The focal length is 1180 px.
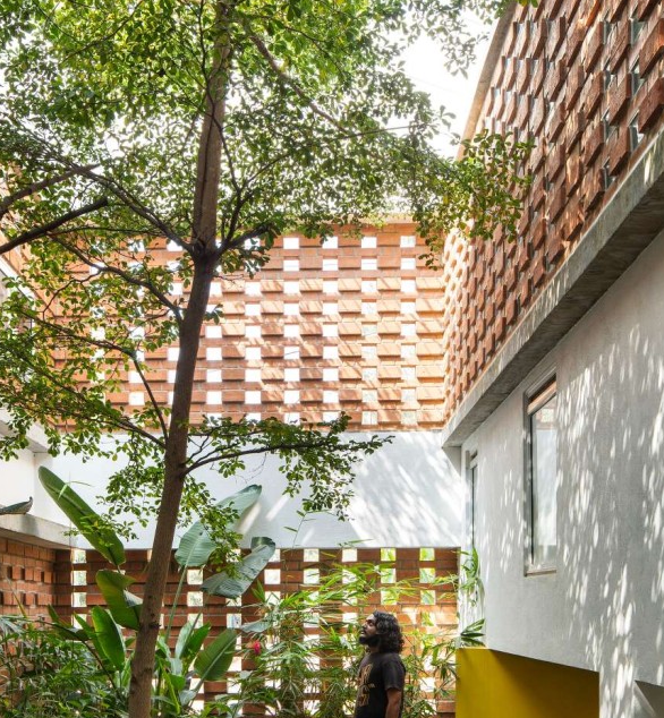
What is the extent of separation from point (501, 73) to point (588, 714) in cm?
488

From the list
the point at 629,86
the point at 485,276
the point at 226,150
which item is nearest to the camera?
the point at 629,86

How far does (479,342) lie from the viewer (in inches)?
368

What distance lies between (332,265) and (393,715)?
5433 mm

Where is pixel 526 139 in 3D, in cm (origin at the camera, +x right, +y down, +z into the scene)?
(119, -134, 753)

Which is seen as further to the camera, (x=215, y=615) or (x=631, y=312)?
(x=215, y=615)

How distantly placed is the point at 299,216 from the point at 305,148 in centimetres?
60

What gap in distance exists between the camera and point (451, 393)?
1137 centimetres

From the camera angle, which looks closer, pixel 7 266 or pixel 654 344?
pixel 654 344

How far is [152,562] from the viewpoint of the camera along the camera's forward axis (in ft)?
21.7

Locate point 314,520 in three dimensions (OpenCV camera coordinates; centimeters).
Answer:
(-17, 158, 1144)

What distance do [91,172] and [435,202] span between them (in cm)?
268

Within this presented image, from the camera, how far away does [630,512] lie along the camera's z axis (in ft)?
17.7

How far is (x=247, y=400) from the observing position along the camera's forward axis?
1199cm

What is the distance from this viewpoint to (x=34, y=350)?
7.05 metres

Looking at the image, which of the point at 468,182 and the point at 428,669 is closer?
the point at 468,182

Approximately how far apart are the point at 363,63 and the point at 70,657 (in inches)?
190

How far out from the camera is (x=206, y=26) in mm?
6028

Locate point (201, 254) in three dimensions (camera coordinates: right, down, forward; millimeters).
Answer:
(-726, -573, 6550)

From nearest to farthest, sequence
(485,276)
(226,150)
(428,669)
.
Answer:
(226,150)
(485,276)
(428,669)

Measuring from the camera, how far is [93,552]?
1184 cm

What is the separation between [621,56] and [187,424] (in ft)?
9.64

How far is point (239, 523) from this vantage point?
1135cm
